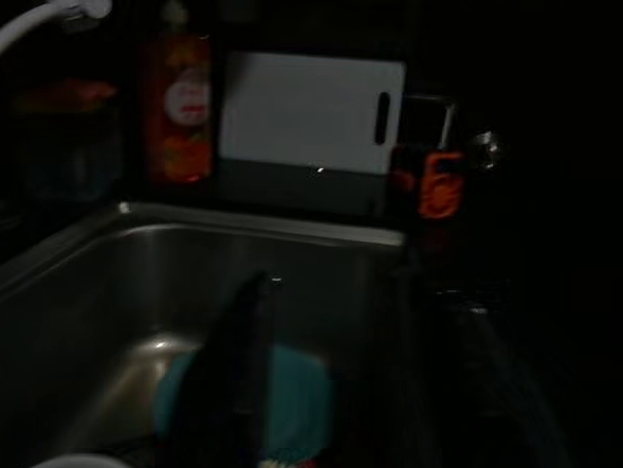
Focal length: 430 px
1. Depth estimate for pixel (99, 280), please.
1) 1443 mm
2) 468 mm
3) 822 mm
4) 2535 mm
2
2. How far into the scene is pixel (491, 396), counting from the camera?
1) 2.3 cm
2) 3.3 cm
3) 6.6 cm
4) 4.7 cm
3
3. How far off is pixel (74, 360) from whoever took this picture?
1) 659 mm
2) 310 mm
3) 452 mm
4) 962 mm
3
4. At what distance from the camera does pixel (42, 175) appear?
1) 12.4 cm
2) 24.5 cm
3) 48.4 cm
3
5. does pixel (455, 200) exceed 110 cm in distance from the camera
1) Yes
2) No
2
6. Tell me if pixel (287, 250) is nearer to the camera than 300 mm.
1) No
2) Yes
1
